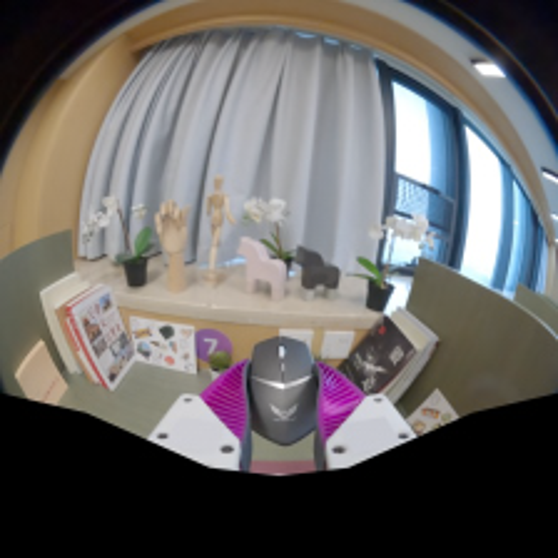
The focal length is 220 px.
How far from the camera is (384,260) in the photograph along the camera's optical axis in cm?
105.0

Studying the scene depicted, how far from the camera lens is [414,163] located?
38.29 inches

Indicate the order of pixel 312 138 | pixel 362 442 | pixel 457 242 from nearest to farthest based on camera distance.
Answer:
pixel 362 442 < pixel 312 138 < pixel 457 242

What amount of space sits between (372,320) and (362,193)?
56.7 centimetres

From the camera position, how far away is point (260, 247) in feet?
1.961

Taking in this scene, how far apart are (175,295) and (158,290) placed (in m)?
0.067

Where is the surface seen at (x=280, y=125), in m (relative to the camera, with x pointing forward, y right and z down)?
(0.750, 0.003, -0.639)

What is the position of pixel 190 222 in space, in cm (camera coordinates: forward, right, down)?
(78.8, -34.8, -21.7)

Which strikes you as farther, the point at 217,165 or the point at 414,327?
the point at 217,165

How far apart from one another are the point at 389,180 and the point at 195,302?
1049 millimetres

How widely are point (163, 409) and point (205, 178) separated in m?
0.794

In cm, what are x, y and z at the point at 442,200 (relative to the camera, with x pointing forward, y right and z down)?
(101.1, 102.3, -48.9)

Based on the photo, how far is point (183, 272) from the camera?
1.854 ft

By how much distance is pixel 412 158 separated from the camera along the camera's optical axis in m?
0.964

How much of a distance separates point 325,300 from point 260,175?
22.61 inches

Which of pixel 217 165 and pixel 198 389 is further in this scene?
pixel 217 165

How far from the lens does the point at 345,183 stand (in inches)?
31.14

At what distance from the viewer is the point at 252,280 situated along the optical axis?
1.980 feet

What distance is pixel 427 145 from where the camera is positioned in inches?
37.07

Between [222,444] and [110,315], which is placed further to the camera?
[110,315]

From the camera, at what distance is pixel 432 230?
1063 millimetres

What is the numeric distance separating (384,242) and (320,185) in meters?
0.464

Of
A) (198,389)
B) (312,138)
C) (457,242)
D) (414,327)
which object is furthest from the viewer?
(457,242)
